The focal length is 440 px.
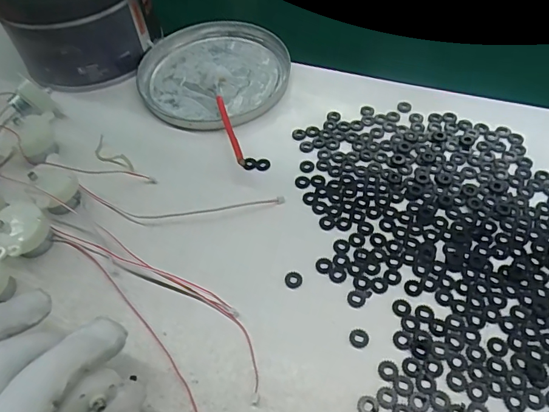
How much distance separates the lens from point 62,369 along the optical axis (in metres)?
0.194

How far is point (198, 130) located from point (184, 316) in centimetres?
15.6

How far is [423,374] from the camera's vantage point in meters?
0.235

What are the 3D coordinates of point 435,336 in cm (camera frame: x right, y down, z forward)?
(9.0, 7.3, 24.7)

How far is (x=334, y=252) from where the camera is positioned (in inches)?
11.09

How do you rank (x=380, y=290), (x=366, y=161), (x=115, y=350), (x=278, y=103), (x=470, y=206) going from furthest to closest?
(x=278, y=103) > (x=366, y=161) > (x=470, y=206) > (x=380, y=290) > (x=115, y=350)

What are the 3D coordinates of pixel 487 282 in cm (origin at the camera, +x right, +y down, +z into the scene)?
(12.6, 4.5, 26.3)

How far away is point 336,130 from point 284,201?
7.7 cm

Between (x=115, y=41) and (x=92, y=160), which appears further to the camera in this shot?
(x=115, y=41)

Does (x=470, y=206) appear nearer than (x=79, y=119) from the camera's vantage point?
Yes

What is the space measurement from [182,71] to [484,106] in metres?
0.257

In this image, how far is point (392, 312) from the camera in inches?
10.13

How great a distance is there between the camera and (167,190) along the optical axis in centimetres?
32.1

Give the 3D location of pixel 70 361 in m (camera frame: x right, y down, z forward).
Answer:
(-0.091, 0.069, 0.198)

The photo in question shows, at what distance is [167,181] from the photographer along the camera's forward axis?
0.327 metres

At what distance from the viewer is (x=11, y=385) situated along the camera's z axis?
0.189 m

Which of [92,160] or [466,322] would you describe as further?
[92,160]

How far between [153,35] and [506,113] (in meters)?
0.308

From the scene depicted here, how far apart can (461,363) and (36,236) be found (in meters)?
0.262

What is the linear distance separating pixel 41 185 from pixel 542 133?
1.173 feet

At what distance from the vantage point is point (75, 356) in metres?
0.200

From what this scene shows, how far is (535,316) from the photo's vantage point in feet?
0.820

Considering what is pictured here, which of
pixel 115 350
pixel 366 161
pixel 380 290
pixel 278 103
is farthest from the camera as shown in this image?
pixel 278 103
